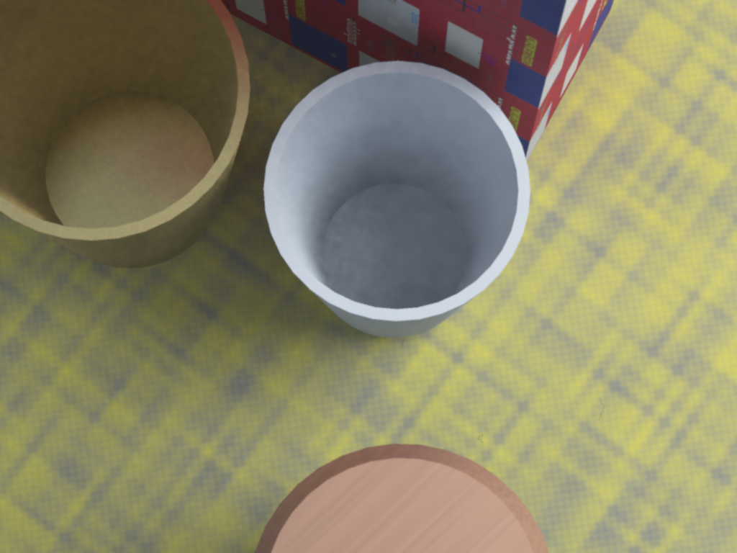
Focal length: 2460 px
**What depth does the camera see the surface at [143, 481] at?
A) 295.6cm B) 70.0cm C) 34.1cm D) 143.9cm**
B

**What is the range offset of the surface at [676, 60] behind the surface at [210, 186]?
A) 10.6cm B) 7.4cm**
A

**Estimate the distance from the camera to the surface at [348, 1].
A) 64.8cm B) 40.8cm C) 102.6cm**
A

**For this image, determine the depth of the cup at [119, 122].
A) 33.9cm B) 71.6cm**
B

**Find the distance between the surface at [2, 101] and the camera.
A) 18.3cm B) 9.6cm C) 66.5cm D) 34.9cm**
C

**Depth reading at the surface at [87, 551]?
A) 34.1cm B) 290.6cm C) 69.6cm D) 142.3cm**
C

